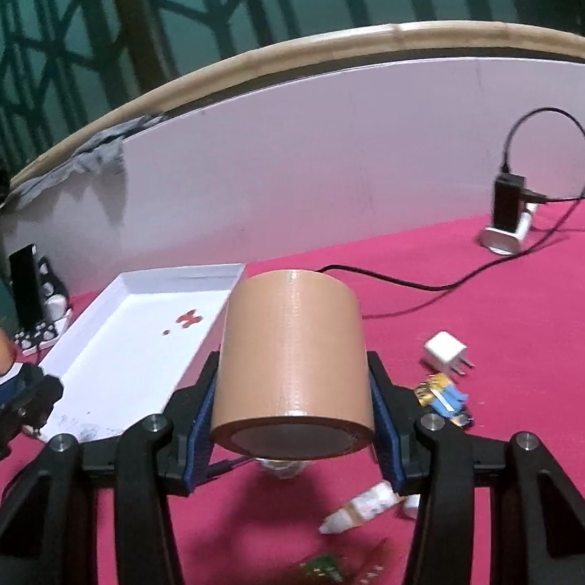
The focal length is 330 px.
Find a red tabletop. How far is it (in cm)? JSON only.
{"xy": [565, 366], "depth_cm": 21.6}
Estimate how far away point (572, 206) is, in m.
0.40
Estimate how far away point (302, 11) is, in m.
0.49
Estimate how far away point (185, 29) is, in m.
0.52
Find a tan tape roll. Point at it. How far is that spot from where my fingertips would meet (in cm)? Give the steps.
Where the fingertips would meet: at (295, 363), depth: about 12.9 cm
Tan tape roll: at (291, 366), depth: about 8.1 cm
Ahead = object depth - fingertip depth = 8.1 - 12.9 = -4.8 cm
Right of the fingertips: about -0.1 cm
Down from the fingertips: about -1.3 cm
Total distance = sqrt(ahead^2 + right^2 + down^2) = sqrt((-4.8)^2 + (-0.1)^2 + (-1.3)^2) = 5.0 cm
